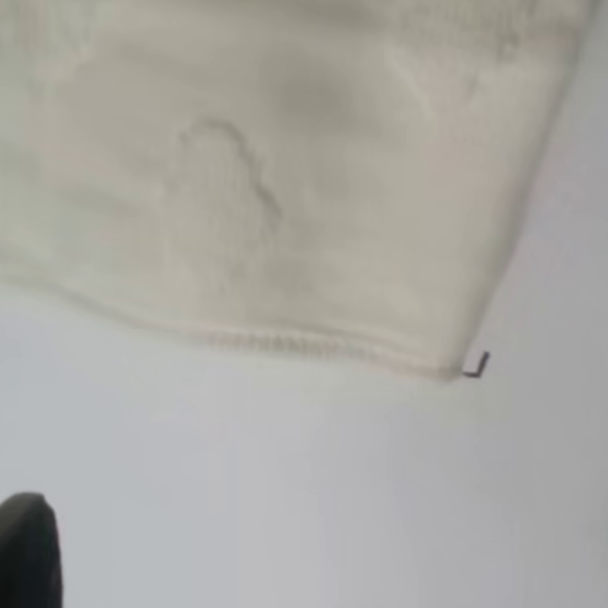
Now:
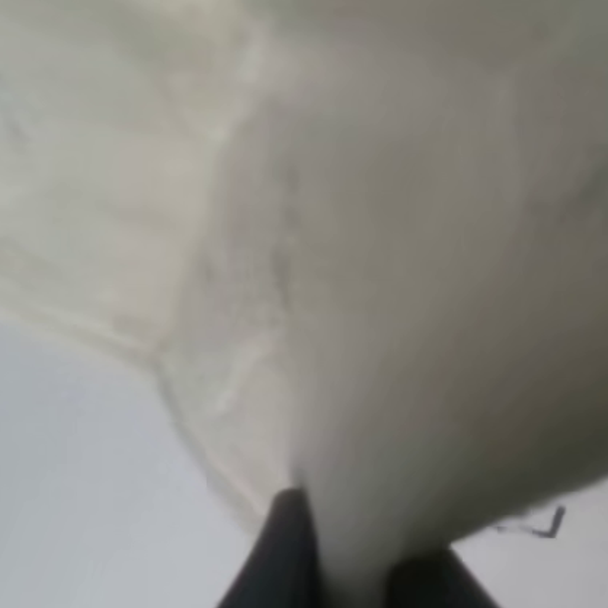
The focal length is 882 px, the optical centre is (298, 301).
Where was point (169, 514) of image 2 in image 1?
[161, 392]
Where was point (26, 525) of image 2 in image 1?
[18, 410]
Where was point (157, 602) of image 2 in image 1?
[146, 469]
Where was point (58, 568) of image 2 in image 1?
[49, 446]
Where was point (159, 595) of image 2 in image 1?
[147, 463]
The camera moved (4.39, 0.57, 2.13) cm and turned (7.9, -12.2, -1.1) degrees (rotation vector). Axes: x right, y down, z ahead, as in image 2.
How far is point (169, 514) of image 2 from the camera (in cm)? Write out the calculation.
In image 1: (161, 392)
Lens distortion: small
Without the rotation = (161, 392) rotated by (-7.9, 12.2, 1.1) degrees = (346, 515)
Disparity in x = 346 - 169 = 177 px
Pixels from centre = 346 - 298 = 48 px
Depth = (focal length × move right - pixels from centre × move ahead) / disparity = (882 × 4.39 - 48 × 2.13) / 177 = (3871.98 - 102.24) / 177 = 3769.74 / 177 = 21.3 cm
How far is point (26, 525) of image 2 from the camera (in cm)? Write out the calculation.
In image 1: (18, 410)
Lens distortion: small
Without the rotation = (18, 410) rotated by (-7.9, 12.2, 1.1) degrees = (207, 526)
Disparity in x = 207 - 26 = 181 px
Pixels from centre = 207 - 298 = -91 px
Depth = (focal length × move right - pixels from centre × move ahead) / disparity = (882 × 4.39 - (-91) × 2.13) / 181 = (3871.98 - (-193.83)) / 181 = 4065.81 / 181 = 22.5 cm
